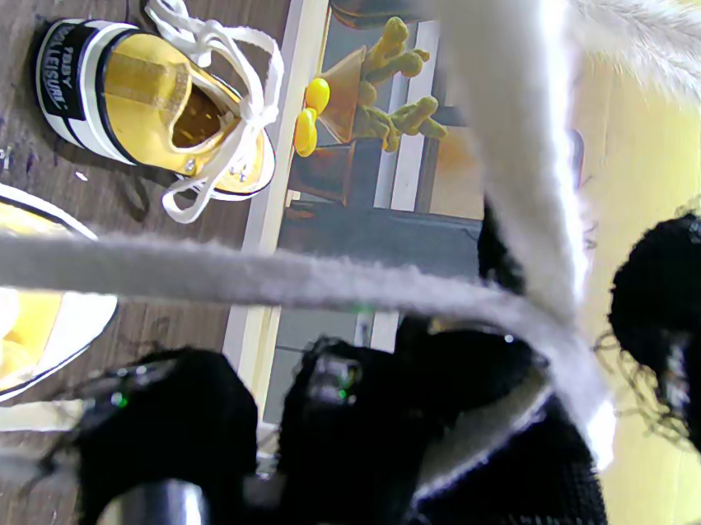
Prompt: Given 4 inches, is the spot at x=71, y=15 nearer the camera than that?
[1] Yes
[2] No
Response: [2]

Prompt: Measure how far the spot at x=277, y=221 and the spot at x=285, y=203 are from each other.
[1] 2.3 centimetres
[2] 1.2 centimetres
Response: [1]

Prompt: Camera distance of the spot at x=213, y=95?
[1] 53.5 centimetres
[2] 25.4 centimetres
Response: [2]

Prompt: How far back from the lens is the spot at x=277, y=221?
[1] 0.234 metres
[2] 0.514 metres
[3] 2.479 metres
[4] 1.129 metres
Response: [2]

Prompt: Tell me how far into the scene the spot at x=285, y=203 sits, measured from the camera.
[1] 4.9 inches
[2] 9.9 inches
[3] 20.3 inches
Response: [3]

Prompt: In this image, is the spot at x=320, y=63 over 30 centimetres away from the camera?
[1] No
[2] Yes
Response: [2]

